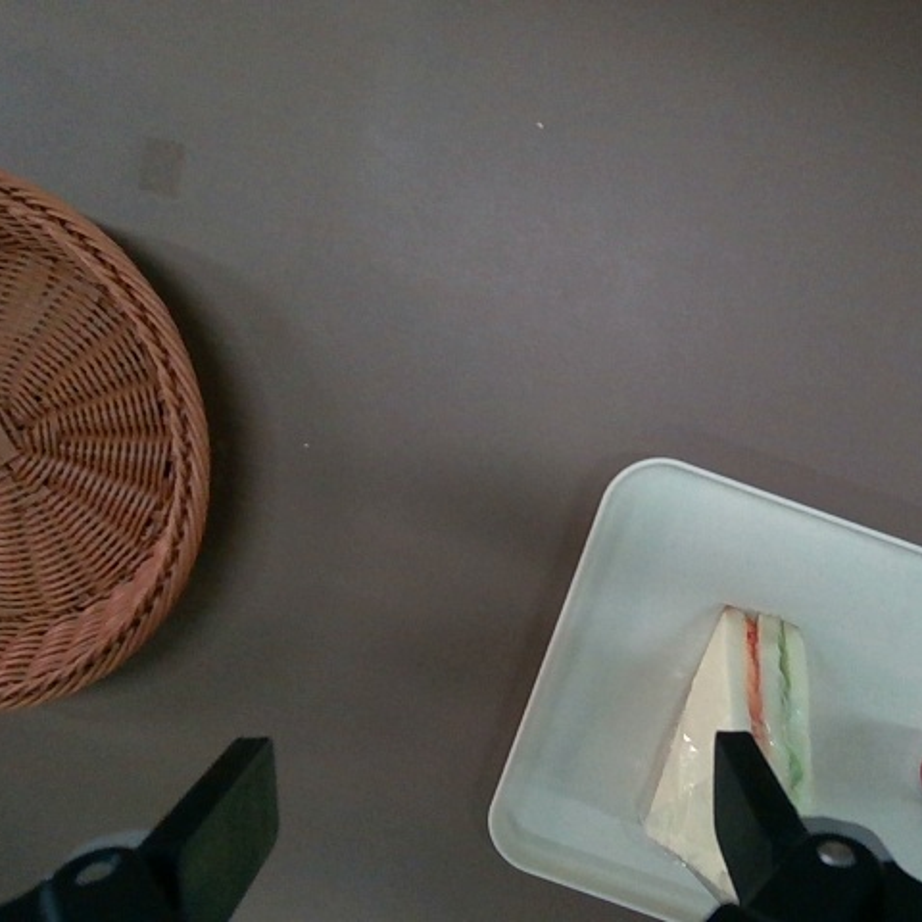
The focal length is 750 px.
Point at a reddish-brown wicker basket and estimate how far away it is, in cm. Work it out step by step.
Pixel: (41, 442)
Edge pixels: (67, 208), (67, 694)
Size in the image = 694 - 208 = 486 px
Physical size ≈ 25.3 cm
Distance = focal length * physical size / size in the image = 750 * 25.3 / 486 = 39.0 cm
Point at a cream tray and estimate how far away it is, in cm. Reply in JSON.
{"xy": [886, 606], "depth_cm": 42.2}
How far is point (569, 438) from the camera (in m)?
0.424
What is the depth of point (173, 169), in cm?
41.8
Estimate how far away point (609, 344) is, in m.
0.416
